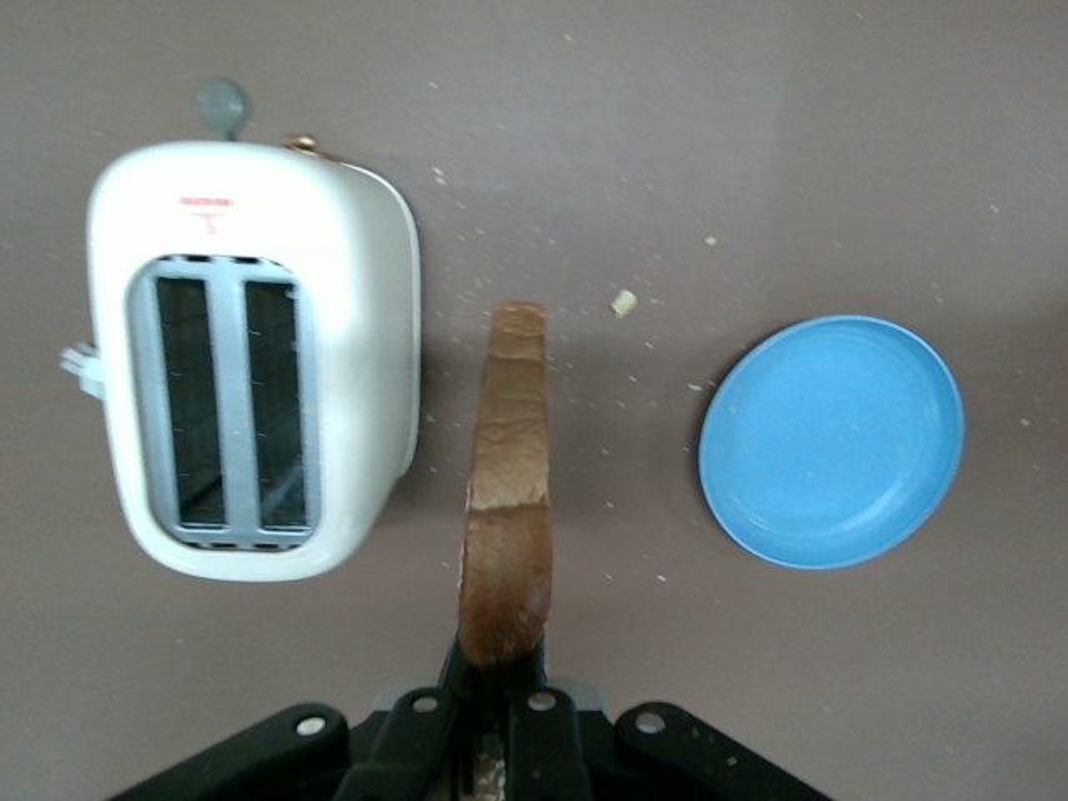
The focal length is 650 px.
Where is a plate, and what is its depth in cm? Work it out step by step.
Position in the image: (831, 434)
Opposite edges: (700, 442), (962, 442)
Size in pixels = 962 - 700 = 262 px
Real size ≈ 19.8 cm
Depth = focal length * real size / size in pixels = 650 * 19.8 / 262 = 49.1 cm
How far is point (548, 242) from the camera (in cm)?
45.5
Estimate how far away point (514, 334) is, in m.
0.193
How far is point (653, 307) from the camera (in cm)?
46.9
